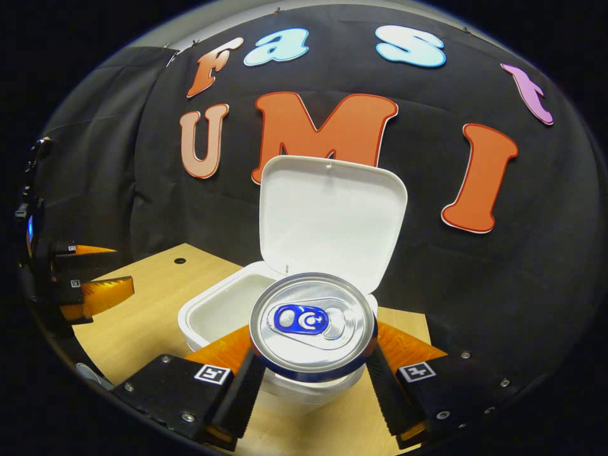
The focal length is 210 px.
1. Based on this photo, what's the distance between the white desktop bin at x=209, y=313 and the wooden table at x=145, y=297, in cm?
Around 47.2 centimeters.
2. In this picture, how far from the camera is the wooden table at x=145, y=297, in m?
Around 0.454 meters.
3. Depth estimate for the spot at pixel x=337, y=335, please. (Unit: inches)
Around 3.6 inches.
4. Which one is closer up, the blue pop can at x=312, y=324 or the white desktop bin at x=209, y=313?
The blue pop can.
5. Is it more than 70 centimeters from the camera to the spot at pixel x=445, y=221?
Nope.
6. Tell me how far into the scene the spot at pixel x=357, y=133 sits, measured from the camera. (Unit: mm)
Around 354 millimeters.
